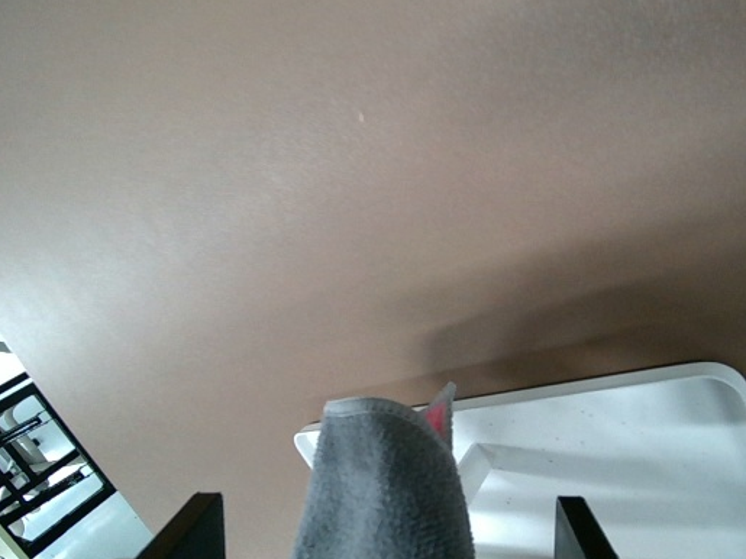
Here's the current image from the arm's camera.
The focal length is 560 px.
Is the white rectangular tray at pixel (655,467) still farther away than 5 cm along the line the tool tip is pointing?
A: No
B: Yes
A: No
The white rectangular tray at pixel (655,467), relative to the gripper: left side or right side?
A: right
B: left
A: right
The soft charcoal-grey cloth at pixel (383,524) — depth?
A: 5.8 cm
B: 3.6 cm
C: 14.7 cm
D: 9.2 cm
C: 14.7 cm
